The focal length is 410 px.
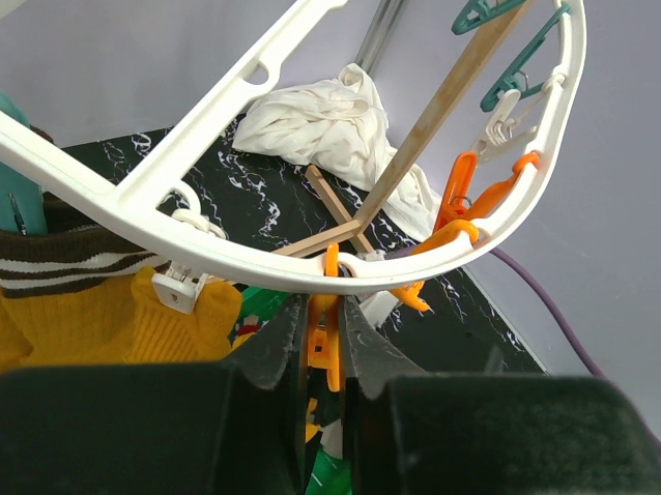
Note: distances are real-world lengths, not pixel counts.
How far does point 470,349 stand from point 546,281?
1.579 feet

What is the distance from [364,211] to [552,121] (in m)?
0.400

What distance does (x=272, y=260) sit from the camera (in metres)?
0.120

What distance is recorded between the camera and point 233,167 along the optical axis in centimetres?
64.9

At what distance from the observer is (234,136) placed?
0.683 meters

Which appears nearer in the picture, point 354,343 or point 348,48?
point 354,343

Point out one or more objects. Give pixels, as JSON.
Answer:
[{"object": "hanger", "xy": [206, 144]}, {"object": "striped-cuff mustard sock", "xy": [123, 310]}, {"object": "orange peg", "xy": [328, 356]}]

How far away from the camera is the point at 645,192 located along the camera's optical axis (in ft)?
1.674

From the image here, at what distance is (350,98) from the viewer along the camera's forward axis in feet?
2.327

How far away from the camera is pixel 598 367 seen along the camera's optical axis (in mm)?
638

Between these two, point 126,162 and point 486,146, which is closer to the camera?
point 486,146

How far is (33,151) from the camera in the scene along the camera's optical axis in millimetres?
102

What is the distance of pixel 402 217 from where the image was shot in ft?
2.319

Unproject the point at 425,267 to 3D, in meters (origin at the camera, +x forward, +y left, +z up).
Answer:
(0.146, -0.034, -0.007)

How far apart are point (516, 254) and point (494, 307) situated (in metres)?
0.097

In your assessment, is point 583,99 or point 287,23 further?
point 583,99

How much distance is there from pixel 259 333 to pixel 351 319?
2.8 centimetres

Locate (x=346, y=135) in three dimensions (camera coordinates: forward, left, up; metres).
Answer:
(0.677, -0.027, 0.188)
